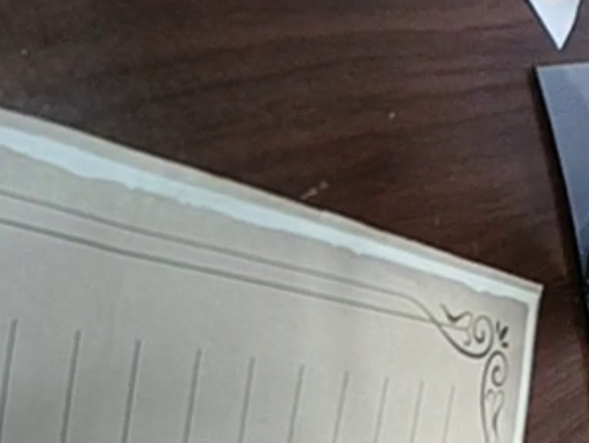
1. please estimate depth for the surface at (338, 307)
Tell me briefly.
Close to 14.2 centimetres.
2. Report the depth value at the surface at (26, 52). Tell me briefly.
The depth is 10.8 centimetres.
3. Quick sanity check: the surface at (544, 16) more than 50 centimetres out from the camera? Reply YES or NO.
NO
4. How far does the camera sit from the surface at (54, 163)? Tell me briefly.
I'd say 10.8 centimetres.
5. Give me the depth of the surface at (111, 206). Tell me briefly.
Roughly 11.4 centimetres from the viewpoint.
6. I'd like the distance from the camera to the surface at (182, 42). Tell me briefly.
12.6 centimetres.
